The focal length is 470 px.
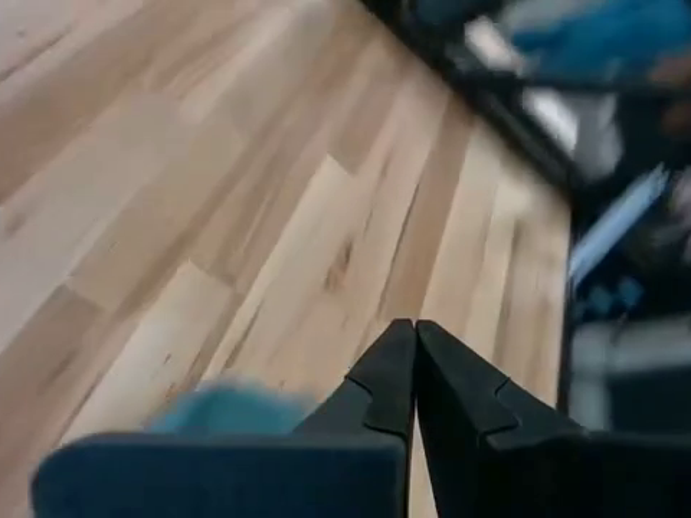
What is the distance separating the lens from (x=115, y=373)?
0.241 meters

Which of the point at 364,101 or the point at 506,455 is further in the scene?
the point at 364,101

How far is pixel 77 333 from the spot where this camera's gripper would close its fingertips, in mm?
199

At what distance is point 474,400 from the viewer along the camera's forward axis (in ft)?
0.217

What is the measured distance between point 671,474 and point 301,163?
33.9cm

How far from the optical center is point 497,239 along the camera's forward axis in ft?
1.542

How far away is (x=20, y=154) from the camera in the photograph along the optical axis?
0.251 meters

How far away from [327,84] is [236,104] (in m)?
0.095

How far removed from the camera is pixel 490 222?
0.473 metres

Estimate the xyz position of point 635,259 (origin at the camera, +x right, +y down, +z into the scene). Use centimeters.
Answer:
(40.3, 0.1, 61.9)

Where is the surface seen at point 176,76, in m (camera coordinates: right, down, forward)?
(-0.113, -0.122, 0.319)

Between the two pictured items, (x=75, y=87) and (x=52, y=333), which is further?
(x=75, y=87)

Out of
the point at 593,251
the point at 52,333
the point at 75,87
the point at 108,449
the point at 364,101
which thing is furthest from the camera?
the point at 593,251

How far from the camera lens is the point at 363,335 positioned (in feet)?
1.101

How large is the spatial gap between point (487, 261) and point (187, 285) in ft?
0.943

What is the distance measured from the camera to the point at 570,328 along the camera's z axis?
1.624 ft

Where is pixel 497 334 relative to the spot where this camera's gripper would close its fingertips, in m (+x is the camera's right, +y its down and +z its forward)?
(0.123, 0.050, 0.313)

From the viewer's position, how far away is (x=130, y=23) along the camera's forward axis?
1.025ft

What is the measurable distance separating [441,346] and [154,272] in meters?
0.221

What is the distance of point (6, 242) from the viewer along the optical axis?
234 millimetres

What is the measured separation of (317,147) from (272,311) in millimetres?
141

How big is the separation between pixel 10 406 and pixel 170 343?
0.073 meters

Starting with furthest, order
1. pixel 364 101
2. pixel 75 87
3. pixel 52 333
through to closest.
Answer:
pixel 364 101 → pixel 75 87 → pixel 52 333

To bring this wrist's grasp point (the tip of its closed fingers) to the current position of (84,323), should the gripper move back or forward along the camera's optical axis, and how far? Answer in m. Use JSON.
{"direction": "forward", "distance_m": 0.133}

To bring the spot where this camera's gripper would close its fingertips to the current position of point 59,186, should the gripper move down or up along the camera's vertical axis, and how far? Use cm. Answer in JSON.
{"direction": "up", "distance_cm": 5.9}

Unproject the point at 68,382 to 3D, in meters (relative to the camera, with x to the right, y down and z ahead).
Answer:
(-0.132, 0.059, 0.229)

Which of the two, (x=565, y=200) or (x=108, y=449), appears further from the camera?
(x=565, y=200)
